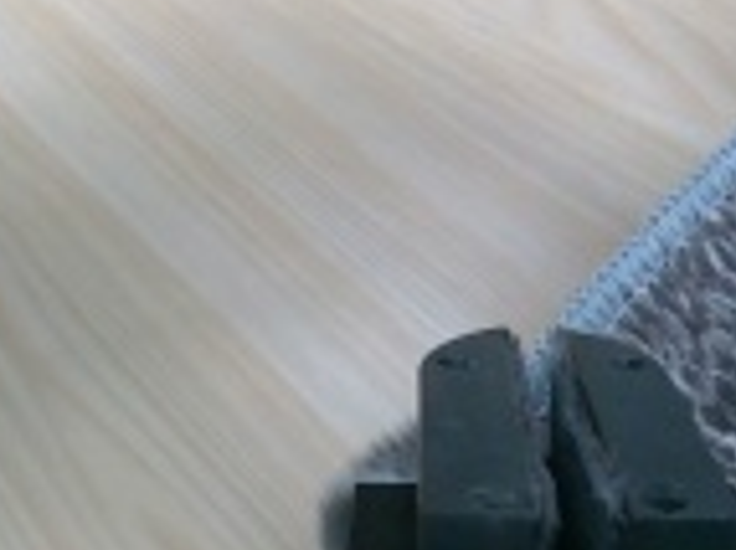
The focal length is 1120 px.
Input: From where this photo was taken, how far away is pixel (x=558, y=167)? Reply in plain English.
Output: Pixel (x=558, y=167) lies at roughly 0.27 meters from the camera.
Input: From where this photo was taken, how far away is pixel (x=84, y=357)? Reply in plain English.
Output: Pixel (x=84, y=357) lies at roughly 0.24 meters from the camera.
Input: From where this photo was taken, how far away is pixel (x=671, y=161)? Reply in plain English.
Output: Pixel (x=671, y=161) lies at roughly 0.27 meters from the camera.
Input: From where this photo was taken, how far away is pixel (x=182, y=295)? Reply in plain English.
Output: Pixel (x=182, y=295) lies at roughly 0.25 meters from the camera.
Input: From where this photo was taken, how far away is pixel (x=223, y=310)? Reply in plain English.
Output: Pixel (x=223, y=310) lies at roughly 0.25 meters from the camera.
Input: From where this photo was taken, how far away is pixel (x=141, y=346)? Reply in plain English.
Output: Pixel (x=141, y=346) lies at roughly 0.24 meters from the camera.
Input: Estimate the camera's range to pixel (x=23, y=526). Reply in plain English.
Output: The scene depth at pixel (x=23, y=526) is 0.21 meters.
